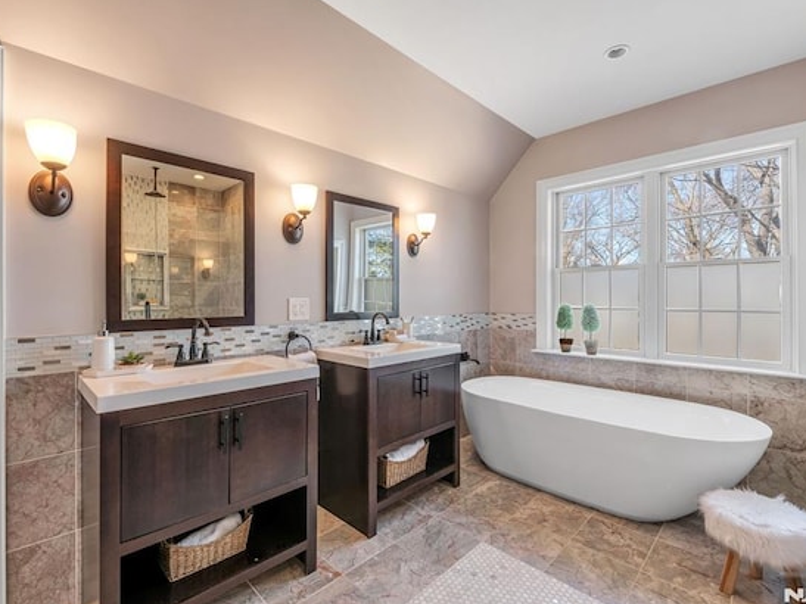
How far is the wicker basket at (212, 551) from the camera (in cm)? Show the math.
Opposite edges: (161, 565), (250, 530)
Physical size: about 40.8 cm
Size in pixels = sqrt((250 - 161)^2 + (565 - 530)^2) = 96 px
Focal length: about 400 px
Distance from the camera = focal length * physical size / size in pixels = 400 * 40.8 / 96 = 170.0 cm
